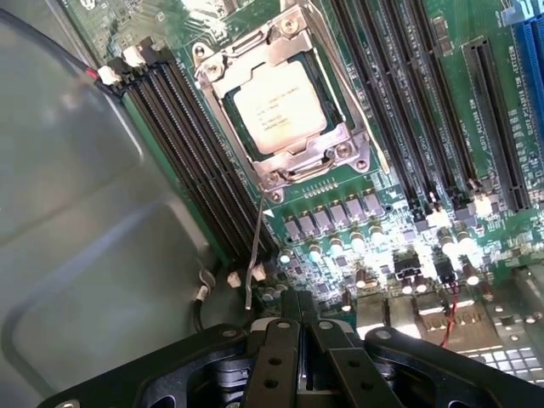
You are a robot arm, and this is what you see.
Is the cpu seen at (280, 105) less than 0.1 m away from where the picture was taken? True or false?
false
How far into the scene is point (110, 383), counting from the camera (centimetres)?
The depth is 7.8 cm.
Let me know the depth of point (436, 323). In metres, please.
Roughly 0.210 m from the viewpoint.
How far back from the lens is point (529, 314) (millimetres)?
Point (529, 314) sits about 186 mm away.
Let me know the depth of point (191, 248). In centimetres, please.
Close to 23.4 cm.
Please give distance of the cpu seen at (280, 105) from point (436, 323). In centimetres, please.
They're about 16.5 cm apart.
